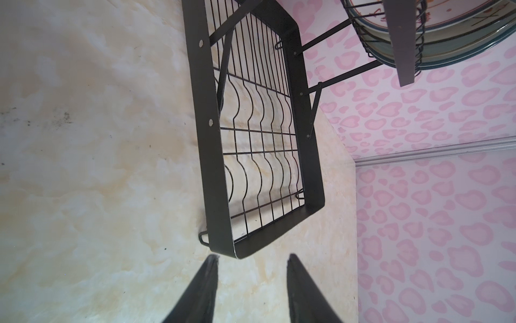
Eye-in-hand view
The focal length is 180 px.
The plate at column 447, row 12 sits 29.1 cm from the gripper's fingertips.
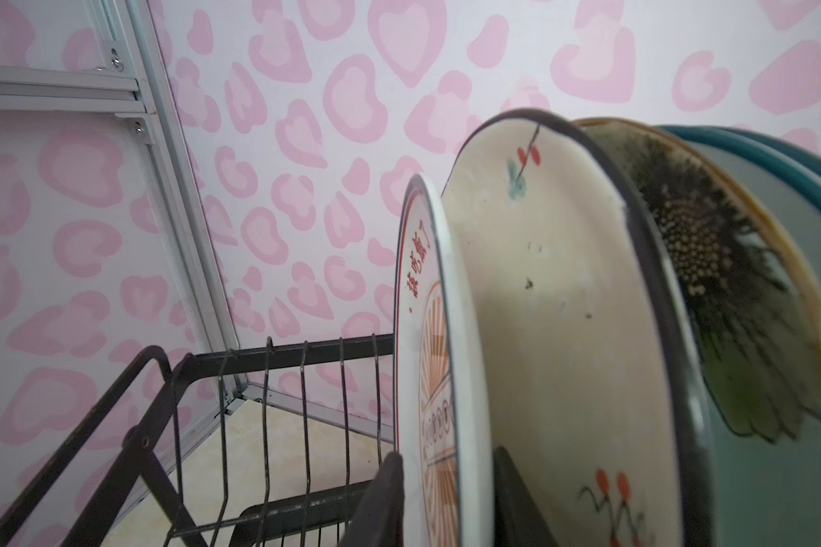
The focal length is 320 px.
The plate at column 556, row 187 sits 8.0 cm from the gripper's fingertips.
